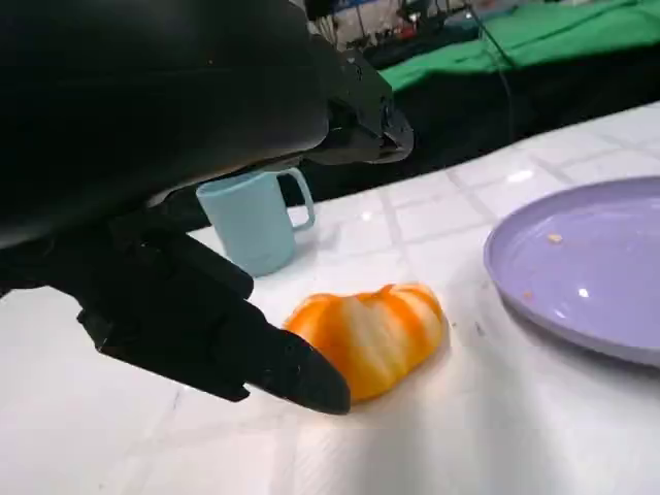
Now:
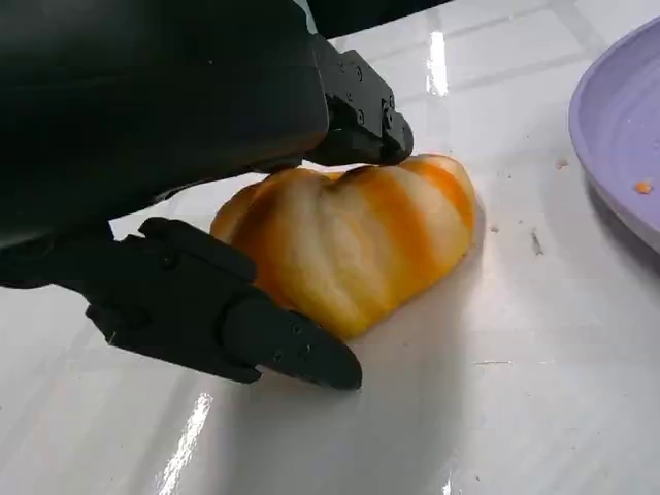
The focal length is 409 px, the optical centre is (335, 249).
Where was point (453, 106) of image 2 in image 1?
[410, 253]
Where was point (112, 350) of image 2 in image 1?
[195, 432]
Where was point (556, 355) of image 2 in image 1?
[502, 384]
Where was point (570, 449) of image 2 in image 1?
[517, 424]
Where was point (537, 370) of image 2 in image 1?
[494, 392]
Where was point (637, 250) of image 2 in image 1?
[531, 328]
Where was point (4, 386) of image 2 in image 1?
[94, 475]
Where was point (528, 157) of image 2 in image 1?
[465, 283]
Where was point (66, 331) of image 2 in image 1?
[142, 427]
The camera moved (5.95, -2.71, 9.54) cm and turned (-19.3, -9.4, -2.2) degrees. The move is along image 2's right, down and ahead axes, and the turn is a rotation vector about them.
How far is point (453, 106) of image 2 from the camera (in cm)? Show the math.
In image 1: (410, 253)
Lens distortion: small
Without the rotation = (410, 253) rotated by (19.3, 9.4, 2.2) degrees = (492, 111)
Disparity in x = 492 − 453 = 39 px
Pixels from centre = 492 − 335 = 157 px
Depth = (focal length × move right − pixels from centre × move ahead) / disparity = (409 × 5.95 − 157 × 9.54) / 39 = (2433.55 − 1497.78) / 39 = 935.77 / 39 = 24.0 cm
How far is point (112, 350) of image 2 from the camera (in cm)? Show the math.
In image 1: (195, 432)
Lens distortion: small
Without the rotation = (195, 432) rotated by (19.3, 9.4, 2.2) degrees = (272, 276)
Disparity in x = 272 − 112 = 160 px
Pixels from centre = 272 − 335 = -63 px
Depth = (focal length × move right − pixels from centre × move ahead) / disparity = (409 × 5.95 − (-63) × 9.54) / 160 = (2433.55 − (-601.02)) / 160 = 3034.57 / 160 = 19.0 cm
